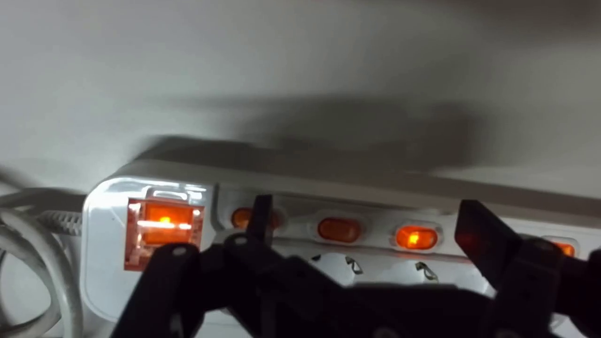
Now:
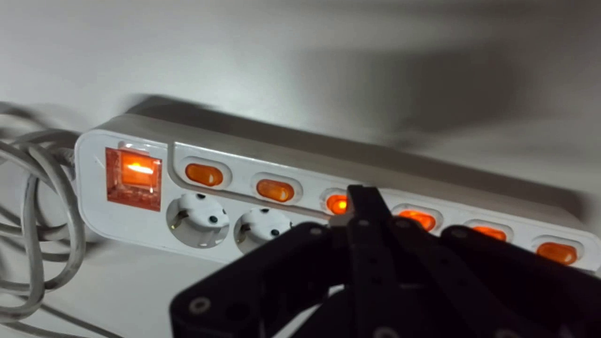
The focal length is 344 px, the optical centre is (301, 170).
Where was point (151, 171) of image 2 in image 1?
[188, 223]
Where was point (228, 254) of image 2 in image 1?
hidden
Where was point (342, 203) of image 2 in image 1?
[414, 236]
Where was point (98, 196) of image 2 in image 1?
[110, 266]
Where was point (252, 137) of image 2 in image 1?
[292, 175]
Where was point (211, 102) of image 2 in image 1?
[246, 139]
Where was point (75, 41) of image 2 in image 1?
[79, 76]
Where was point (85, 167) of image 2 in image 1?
[97, 228]
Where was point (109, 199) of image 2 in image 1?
[126, 268]
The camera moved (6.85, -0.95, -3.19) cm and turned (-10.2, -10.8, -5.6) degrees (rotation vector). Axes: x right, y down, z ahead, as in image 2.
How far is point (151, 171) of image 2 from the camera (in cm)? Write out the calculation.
Match in image 1: (188, 223)
Lens distortion: small
With the camera's turn undone = (188, 223) rotated by (10.2, 10.8, 5.6) degrees = (256, 153)
Parallax in x = 256 - 151 = 105 px
Pixels from centre = 256 - 301 = -45 px
Depth = (focal length * move right - pixels from centre * move ahead) / parallax = (344 * 6.85 - (-45) * (-3.19)) / 105 = (2356.4 - 143.55) / 105 = 2212.85 / 105 = 21.1 cm
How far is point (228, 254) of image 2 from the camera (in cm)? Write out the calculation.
Match in image 1: hidden, so can't triangulate
Depth by eye ≈ 23.1 cm
